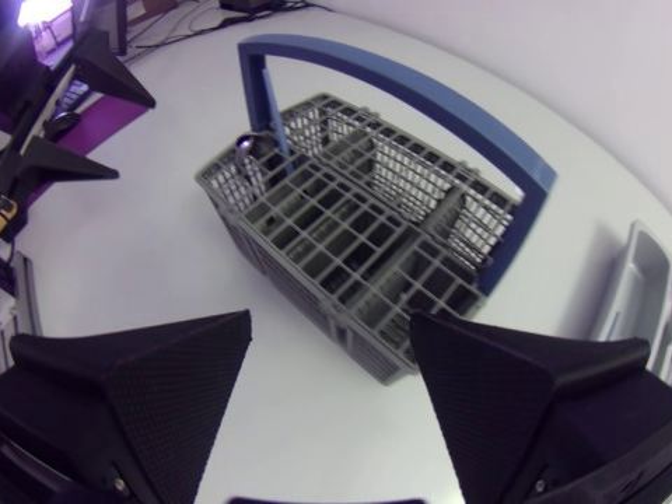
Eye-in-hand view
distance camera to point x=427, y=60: 534 millimetres
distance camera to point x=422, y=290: 177 millimetres
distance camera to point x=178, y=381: 62 millimetres
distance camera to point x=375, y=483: 217 millimetres
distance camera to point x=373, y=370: 243 millimetres
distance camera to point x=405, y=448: 232 millimetres
